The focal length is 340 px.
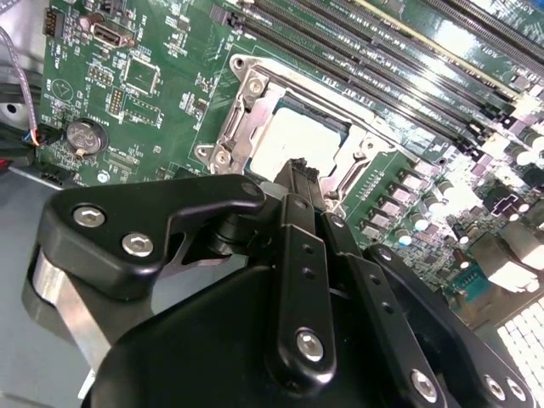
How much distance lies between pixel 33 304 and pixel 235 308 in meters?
0.048

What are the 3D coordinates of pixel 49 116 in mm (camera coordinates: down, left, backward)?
(-50, 131, -198)

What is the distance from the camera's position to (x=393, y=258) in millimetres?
122

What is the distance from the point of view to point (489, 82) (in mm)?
166

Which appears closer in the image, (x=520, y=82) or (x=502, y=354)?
(x=520, y=82)

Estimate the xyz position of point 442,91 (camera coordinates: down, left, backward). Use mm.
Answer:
(-56, -87, -169)

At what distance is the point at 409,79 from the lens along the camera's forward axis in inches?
6.62

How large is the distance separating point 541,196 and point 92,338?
23.9cm

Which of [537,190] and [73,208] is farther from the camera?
[537,190]

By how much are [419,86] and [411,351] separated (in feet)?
0.457

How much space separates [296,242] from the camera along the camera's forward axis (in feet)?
0.318

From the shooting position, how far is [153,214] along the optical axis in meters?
0.084

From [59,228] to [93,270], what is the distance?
0.44 inches

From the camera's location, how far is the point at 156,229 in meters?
0.080

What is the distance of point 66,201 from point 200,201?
0.034 meters

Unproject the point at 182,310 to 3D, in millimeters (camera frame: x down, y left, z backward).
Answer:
(23, 18, -69)

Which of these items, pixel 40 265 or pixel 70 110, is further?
pixel 70 110

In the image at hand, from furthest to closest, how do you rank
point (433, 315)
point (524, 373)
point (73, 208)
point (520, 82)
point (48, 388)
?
point (524, 373) > point (520, 82) > point (48, 388) > point (433, 315) > point (73, 208)

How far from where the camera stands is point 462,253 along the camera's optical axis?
0.222 metres

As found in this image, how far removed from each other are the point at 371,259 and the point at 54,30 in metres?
0.185

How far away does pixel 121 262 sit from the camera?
0.223 feet

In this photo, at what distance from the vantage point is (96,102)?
19.0 centimetres

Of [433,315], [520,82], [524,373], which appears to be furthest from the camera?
[524,373]
